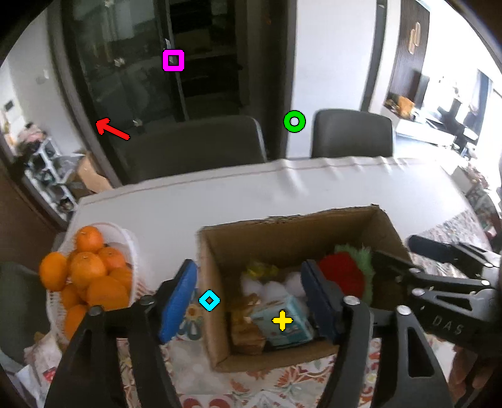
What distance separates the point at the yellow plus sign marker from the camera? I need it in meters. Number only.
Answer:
0.198
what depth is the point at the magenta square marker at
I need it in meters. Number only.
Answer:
0.856
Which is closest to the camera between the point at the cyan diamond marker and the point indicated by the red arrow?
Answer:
point at the cyan diamond marker
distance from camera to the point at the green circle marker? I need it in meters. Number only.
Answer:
1.257
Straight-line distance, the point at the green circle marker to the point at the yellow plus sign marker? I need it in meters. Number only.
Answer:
1.349
